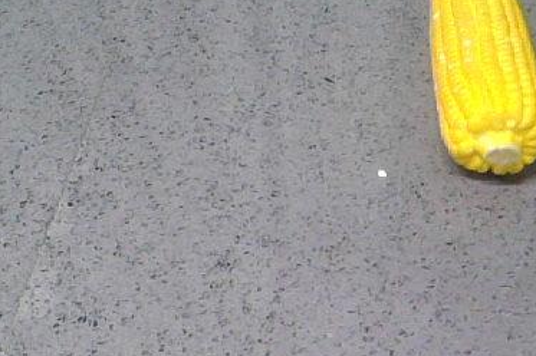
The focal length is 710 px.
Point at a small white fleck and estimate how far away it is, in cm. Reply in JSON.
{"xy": [382, 174], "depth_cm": 35.4}
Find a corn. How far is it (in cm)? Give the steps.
Position in the image: (489, 53)
Edge pixels: (431, 61), (535, 46)
Apparent size = sqrt((535 - 431)^2 + (61 - 46)^2) = 105 px
Actual size: about 5.1 cm
Depth = focal length * actual size / apparent size = 710 * 5.1 / 105 = 34.5 cm
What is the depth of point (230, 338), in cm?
29.9
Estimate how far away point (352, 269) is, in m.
0.32
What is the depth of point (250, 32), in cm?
41.9
